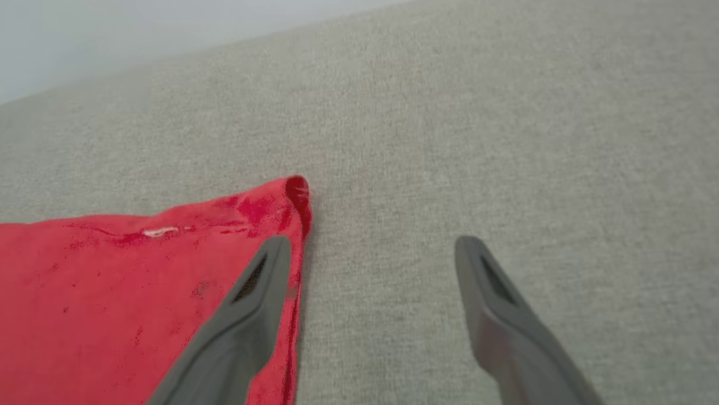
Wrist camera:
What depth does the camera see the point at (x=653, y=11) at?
It's roughly 24.5 cm from the lens.
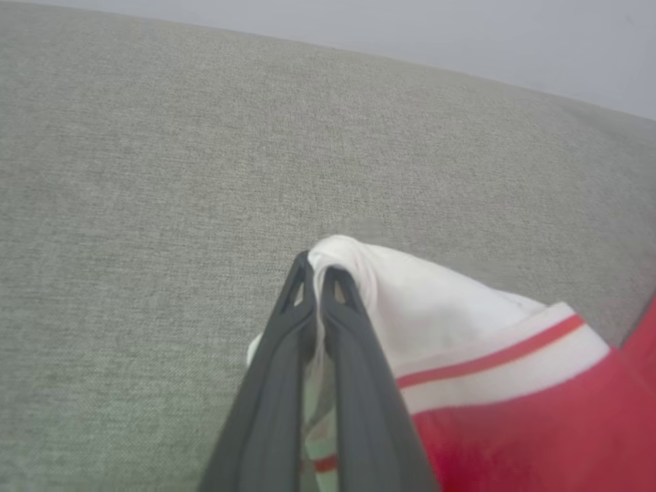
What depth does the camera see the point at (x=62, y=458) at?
It's roughly 10.4 cm from the lens.
